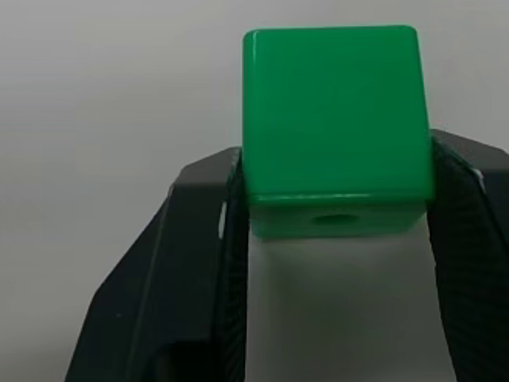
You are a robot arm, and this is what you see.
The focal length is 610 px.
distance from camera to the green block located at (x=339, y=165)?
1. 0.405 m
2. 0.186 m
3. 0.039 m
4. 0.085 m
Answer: 4
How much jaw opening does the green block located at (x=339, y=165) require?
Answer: 0.026 m
